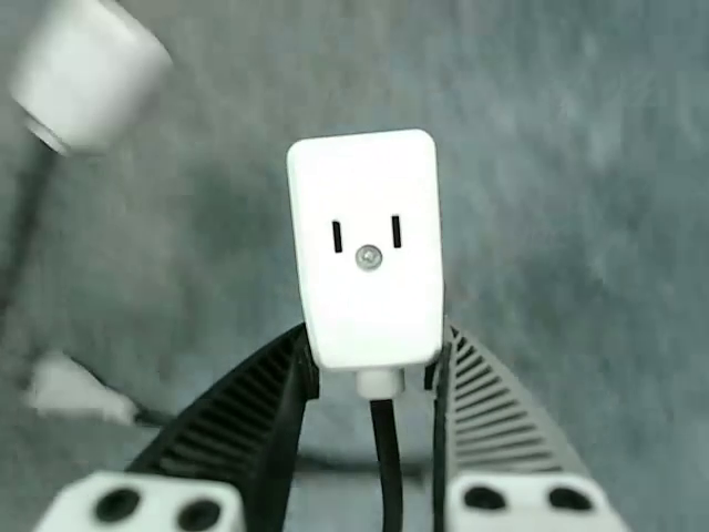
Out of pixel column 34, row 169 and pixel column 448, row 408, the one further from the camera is pixel column 34, row 169.
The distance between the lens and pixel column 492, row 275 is 17.9 cm.
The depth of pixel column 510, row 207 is 17.2 cm.
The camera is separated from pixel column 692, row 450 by 18.7 cm.
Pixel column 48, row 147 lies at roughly 19.1 cm from the camera.
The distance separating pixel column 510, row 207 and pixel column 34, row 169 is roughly 17.9 cm.
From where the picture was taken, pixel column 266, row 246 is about 18.7 cm away.
